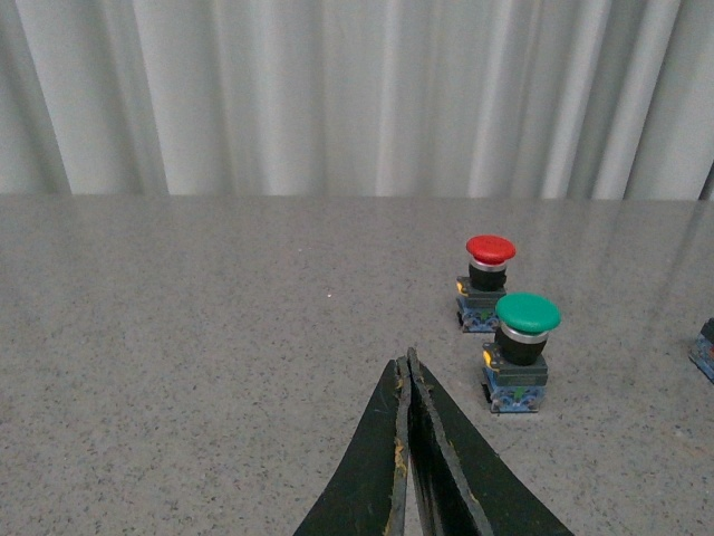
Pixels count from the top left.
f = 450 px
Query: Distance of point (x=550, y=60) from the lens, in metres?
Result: 0.606 m.
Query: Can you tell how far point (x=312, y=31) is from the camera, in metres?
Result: Depth: 0.591 m.
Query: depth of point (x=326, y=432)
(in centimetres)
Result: The camera is 28.1 cm from point (x=326, y=432).
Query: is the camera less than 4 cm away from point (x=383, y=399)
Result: No
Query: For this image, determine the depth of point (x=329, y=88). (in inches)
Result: Maybe 24.9 in.
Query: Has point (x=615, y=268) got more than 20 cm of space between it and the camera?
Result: Yes
